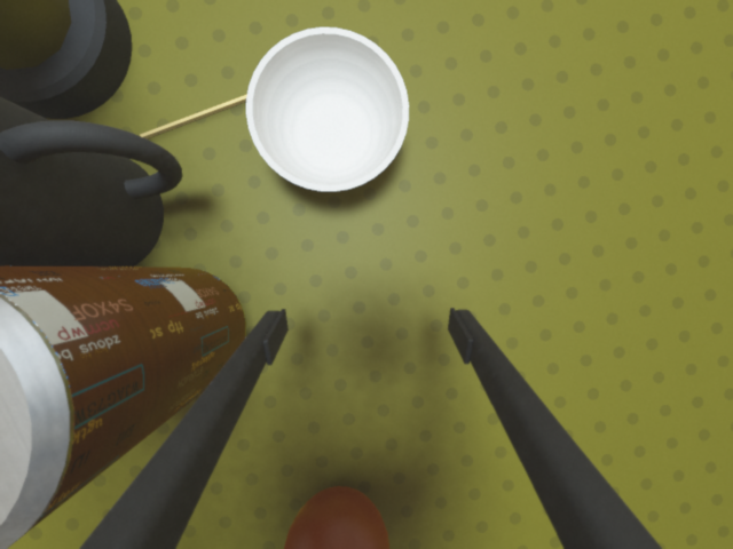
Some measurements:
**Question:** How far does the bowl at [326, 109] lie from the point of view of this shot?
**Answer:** 16.5 cm

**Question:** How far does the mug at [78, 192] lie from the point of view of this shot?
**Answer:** 11.6 cm

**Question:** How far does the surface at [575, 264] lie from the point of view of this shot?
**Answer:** 17.6 cm

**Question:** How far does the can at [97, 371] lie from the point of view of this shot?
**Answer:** 7.2 cm

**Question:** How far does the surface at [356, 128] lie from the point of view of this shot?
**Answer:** 16.6 cm

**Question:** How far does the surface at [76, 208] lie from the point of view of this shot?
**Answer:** 11.6 cm

